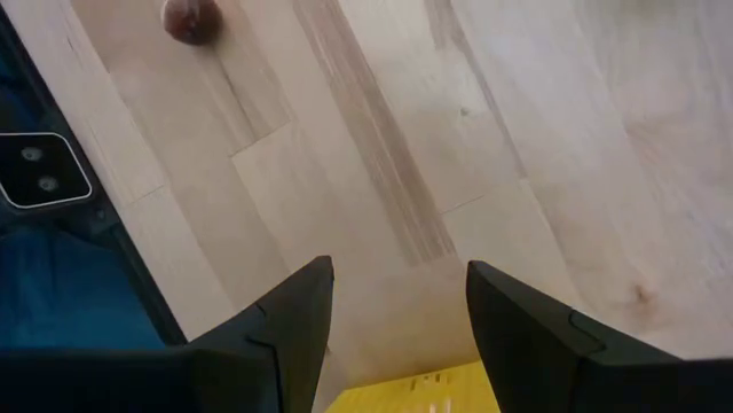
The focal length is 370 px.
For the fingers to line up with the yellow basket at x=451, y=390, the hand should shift 3 centimetres to the right.
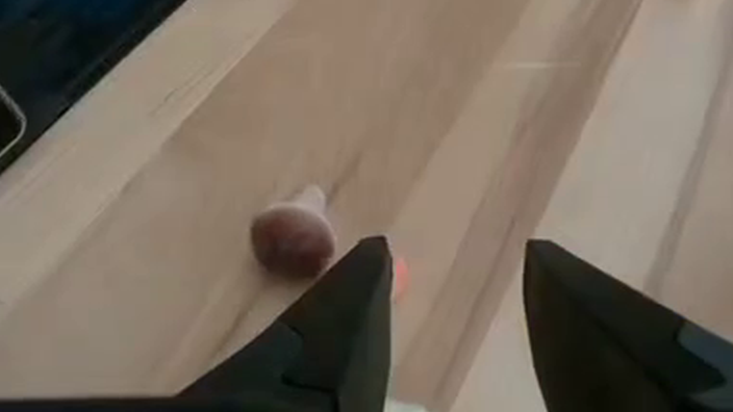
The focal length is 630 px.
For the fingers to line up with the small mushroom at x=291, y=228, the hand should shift 4 centimetres to the left.
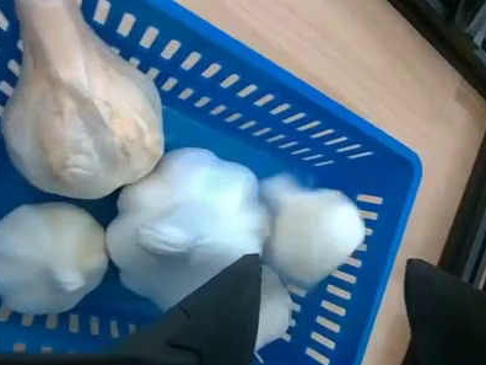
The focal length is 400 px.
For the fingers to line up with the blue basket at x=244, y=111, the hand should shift 3 centimetres to the left.
